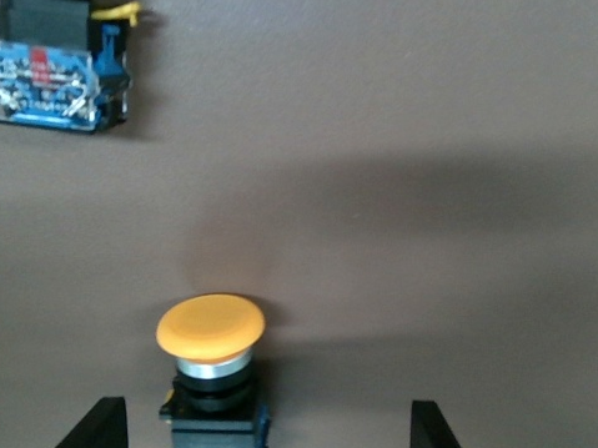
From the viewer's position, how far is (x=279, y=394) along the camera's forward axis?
8.15 inches

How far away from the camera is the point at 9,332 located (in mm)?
204

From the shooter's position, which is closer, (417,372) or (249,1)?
(249,1)

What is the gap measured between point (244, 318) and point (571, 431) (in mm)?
152

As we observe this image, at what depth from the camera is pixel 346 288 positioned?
0.192 metres

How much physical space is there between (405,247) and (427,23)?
81mm

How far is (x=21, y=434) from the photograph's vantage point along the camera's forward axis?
218 millimetres

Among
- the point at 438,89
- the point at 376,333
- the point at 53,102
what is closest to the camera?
the point at 53,102

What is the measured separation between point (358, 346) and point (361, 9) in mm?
128

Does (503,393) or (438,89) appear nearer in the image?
(438,89)

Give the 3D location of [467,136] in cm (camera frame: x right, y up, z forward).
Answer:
(6.1, 3.2, 17.4)

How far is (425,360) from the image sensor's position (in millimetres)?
199

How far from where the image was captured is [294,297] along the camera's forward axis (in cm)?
19.5

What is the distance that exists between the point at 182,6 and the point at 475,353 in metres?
0.174

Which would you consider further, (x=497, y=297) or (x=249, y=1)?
(x=497, y=297)

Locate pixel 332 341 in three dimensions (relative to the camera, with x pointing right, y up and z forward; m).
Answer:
(0.014, -0.049, 0.199)

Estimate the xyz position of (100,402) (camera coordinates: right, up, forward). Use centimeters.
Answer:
(-5.8, -5.3, 14.1)

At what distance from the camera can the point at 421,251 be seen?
0.187m

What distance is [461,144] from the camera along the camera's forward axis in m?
0.175

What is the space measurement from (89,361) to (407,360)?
0.136m

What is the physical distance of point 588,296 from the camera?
7.39 inches

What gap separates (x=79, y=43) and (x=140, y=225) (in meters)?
0.070

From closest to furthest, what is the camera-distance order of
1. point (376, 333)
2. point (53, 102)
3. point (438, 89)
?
point (53, 102)
point (438, 89)
point (376, 333)
